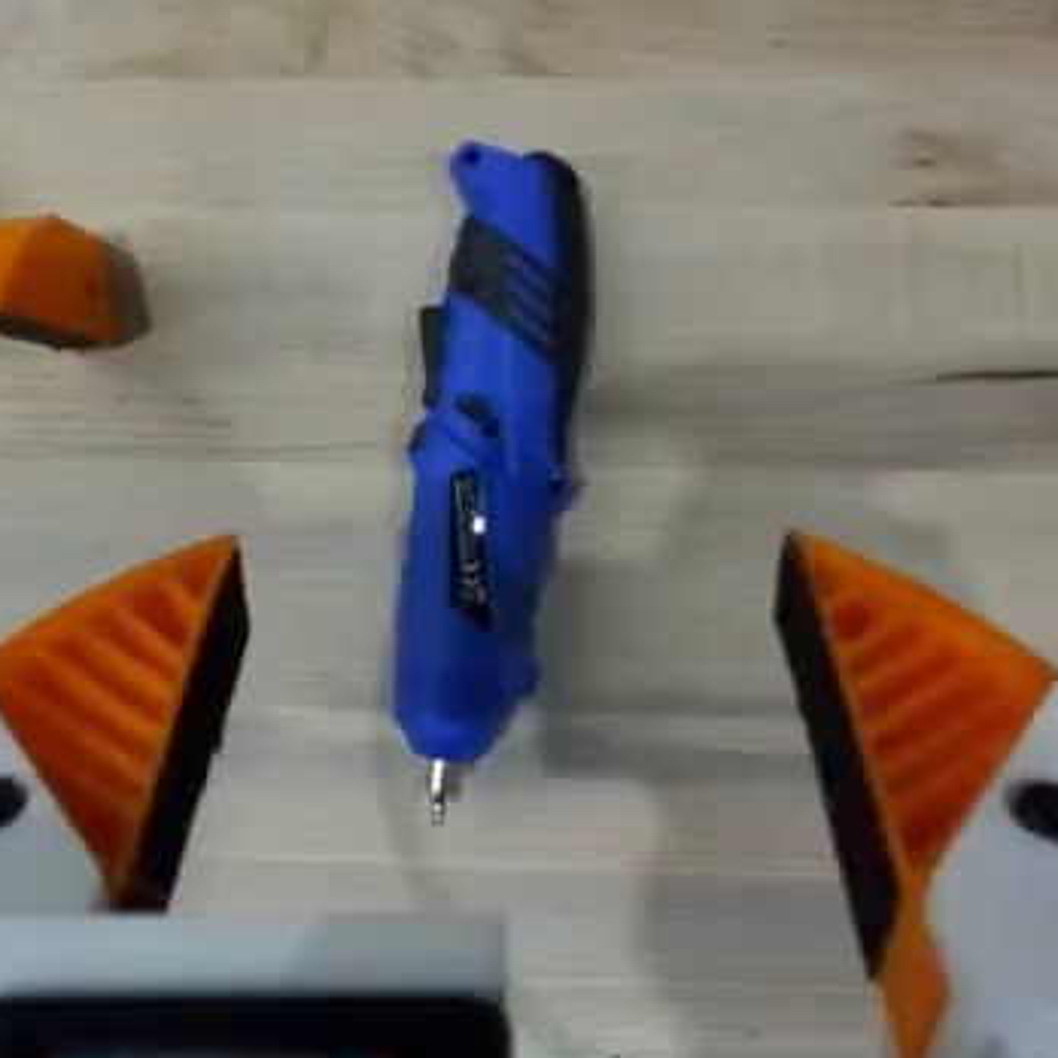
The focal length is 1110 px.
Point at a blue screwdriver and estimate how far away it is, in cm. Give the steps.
Position in the image: (506, 329)
Endpoints: (456, 794), (522, 156)
Size in the image = sqrt((522 - 456)^2 + (794 - 156)^2) = 641 px
Actual size: about 22.0 cm
Distance = focal length * actual size / size in the image = 1110 * 22.0 / 641 = 38.1 cm
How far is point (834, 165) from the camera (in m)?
0.386
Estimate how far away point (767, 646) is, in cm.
39.2
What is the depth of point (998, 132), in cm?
38.3
